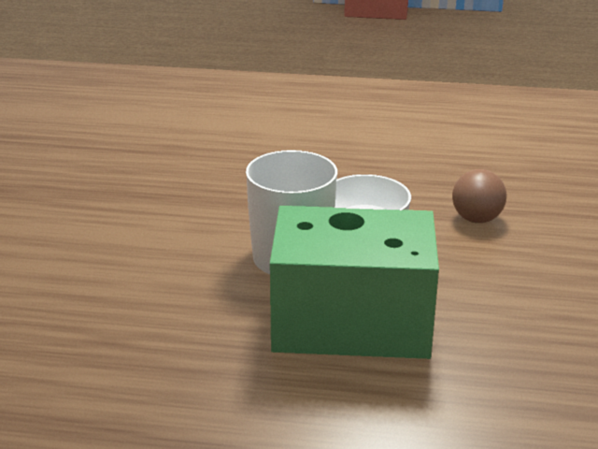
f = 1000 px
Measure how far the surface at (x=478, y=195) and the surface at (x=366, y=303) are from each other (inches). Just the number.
7.4
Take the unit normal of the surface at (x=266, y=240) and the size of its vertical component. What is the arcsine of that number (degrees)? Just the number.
3
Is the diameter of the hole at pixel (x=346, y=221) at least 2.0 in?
no
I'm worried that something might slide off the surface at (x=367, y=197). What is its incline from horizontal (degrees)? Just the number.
58
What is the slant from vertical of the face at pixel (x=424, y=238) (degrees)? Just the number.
90
